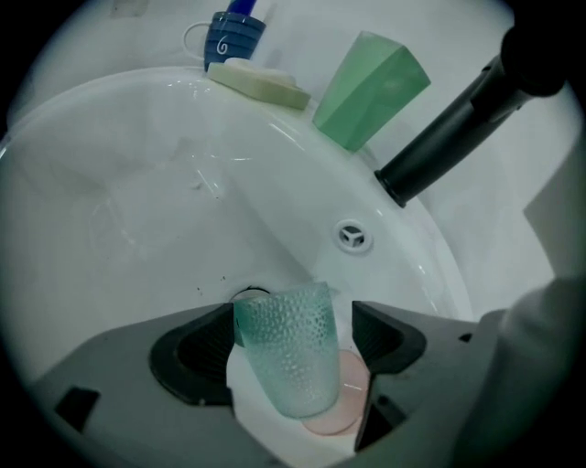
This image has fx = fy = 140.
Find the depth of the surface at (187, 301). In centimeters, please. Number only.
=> 12.0
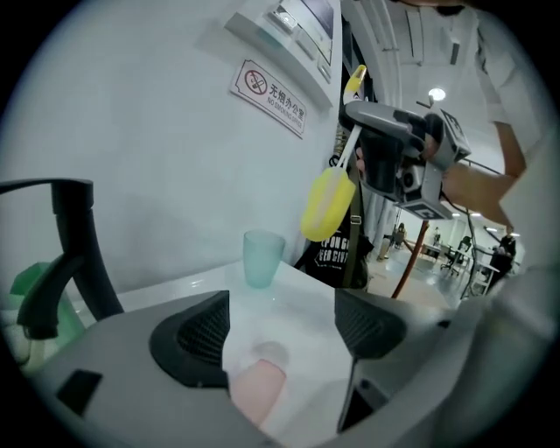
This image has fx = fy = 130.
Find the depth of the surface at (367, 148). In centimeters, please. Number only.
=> 14.2
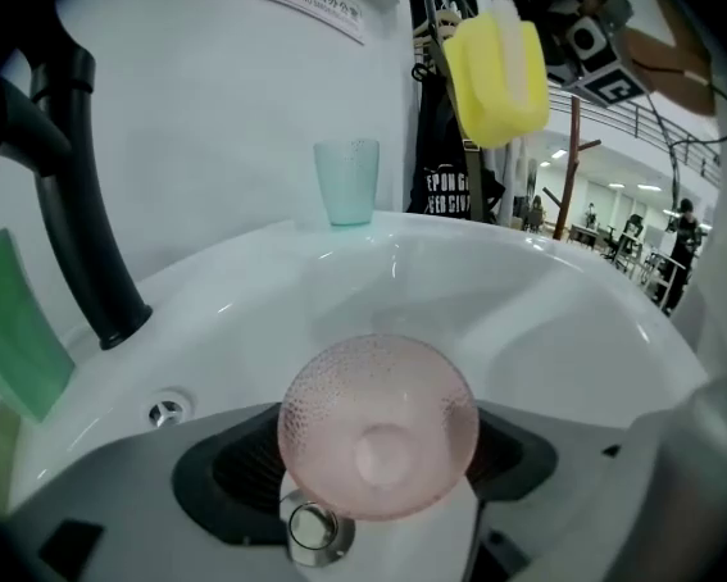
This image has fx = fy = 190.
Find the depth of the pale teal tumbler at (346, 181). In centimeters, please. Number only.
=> 19.7
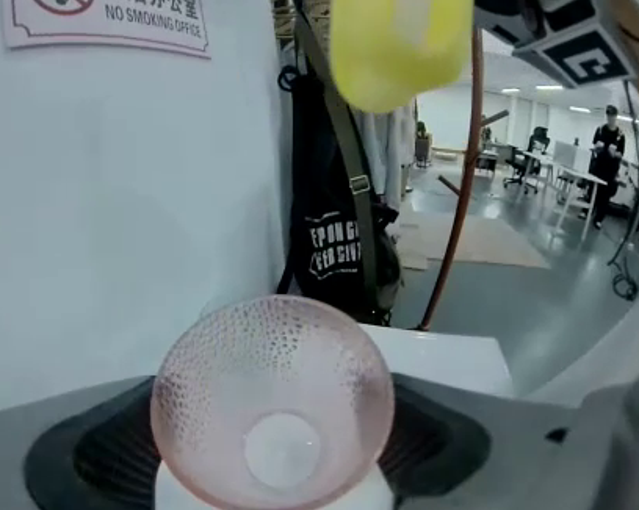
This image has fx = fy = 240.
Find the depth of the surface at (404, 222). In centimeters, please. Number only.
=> 229.8
